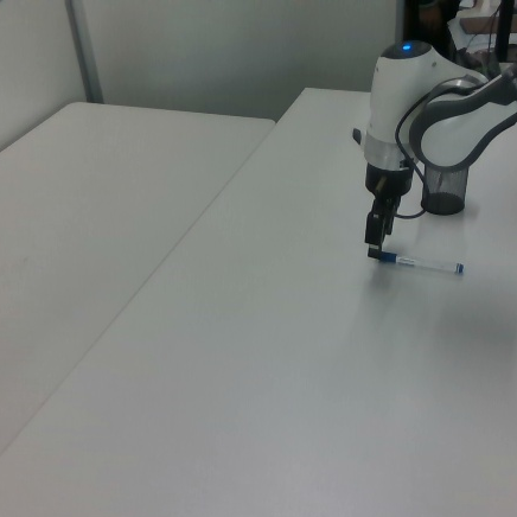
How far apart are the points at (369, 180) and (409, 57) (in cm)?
21.3
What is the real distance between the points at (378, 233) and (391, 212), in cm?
4.7
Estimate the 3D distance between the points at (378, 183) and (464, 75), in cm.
20.6
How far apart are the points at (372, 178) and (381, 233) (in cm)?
8.7
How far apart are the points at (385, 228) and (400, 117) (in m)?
0.199
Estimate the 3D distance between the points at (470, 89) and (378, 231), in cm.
26.4
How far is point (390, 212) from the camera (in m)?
1.173
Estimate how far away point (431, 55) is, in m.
1.006
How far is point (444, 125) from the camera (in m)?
0.944
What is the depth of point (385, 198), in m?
1.144
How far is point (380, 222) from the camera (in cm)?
113.7
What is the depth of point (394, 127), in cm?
106.1
